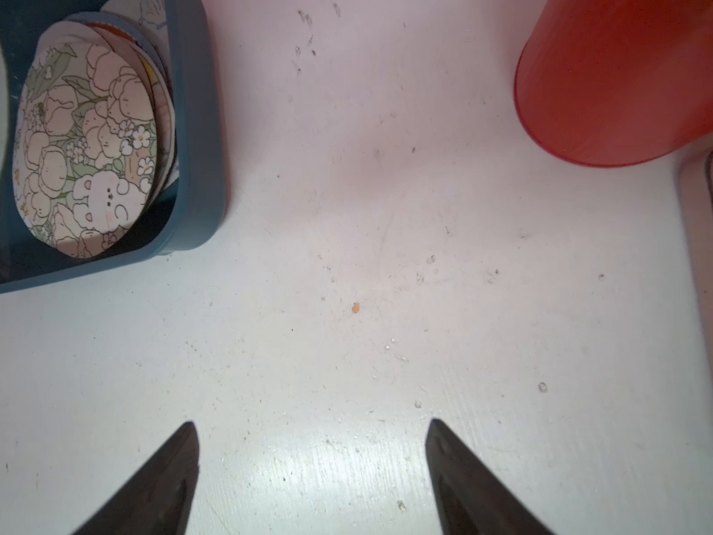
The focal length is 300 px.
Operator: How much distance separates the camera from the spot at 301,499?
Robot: About 237 millimetres from the camera.
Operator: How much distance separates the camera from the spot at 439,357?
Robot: About 223 millimetres from the camera.
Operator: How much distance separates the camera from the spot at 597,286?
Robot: About 209 millimetres from the camera.
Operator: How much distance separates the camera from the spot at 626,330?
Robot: About 206 millimetres from the camera.
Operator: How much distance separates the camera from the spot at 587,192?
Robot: About 211 millimetres from the camera.
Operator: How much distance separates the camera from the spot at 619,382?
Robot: About 206 millimetres from the camera.
